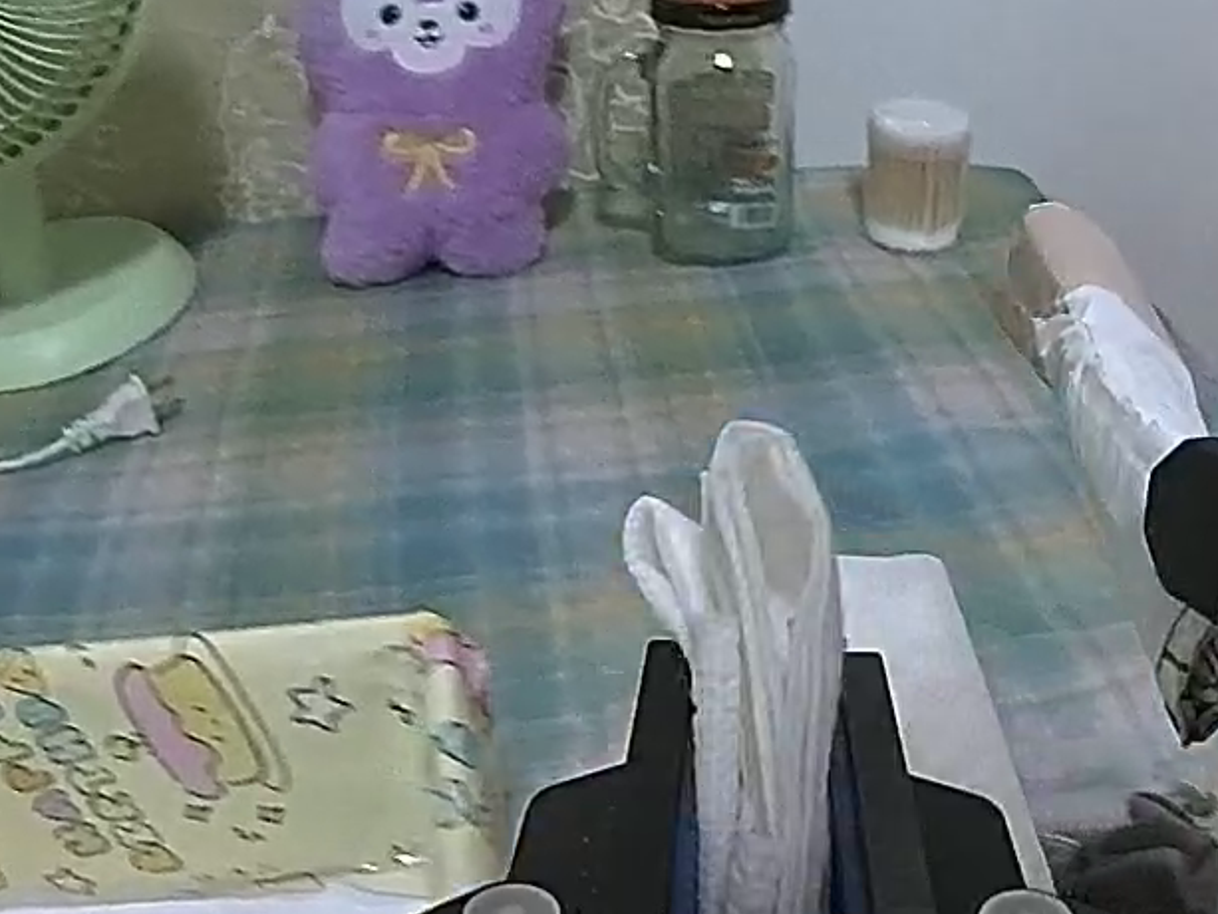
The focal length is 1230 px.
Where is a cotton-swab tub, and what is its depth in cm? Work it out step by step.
Location: (916, 177)
Endpoints: (907, 252), (922, 100)
Span in the image = √((922 - 907)² + (252 - 100)²) = 153 px
Physical span ≈ 8.2 cm
Distance from the camera = focal length × physical span / span in the image = 1230 × 8.2 / 153 = 65.9 cm
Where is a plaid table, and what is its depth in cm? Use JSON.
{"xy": [420, 446], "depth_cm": 49.1}
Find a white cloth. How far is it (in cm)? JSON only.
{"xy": [767, 624], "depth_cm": 9.9}
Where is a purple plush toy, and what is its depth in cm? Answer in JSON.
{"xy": [434, 78], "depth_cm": 58.0}
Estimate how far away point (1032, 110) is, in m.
0.766
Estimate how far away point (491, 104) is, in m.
0.596
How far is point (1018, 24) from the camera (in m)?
0.736
